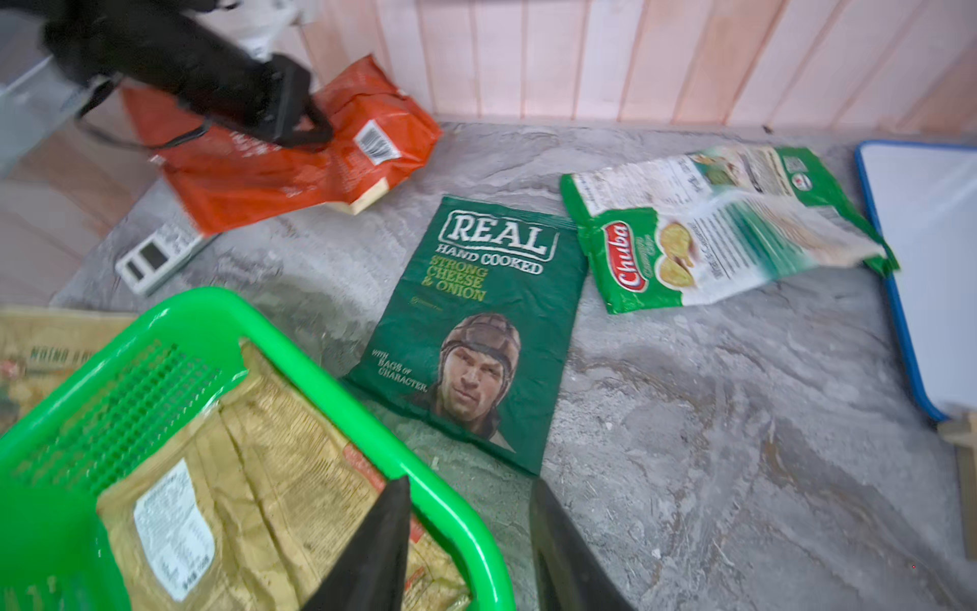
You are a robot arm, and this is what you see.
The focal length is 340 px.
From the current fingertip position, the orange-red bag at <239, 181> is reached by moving 0.23 m to the left, 0.04 m up and 0.28 m forward.
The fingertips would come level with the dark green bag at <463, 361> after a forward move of 0.21 m.
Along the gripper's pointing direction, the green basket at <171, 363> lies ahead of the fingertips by 0.20 m.
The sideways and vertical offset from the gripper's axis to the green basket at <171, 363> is 0.28 m to the left and 0.10 m down.
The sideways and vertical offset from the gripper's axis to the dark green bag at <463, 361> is 0.01 m to the left and 0.11 m down.
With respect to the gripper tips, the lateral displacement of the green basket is 0.28 m to the left.
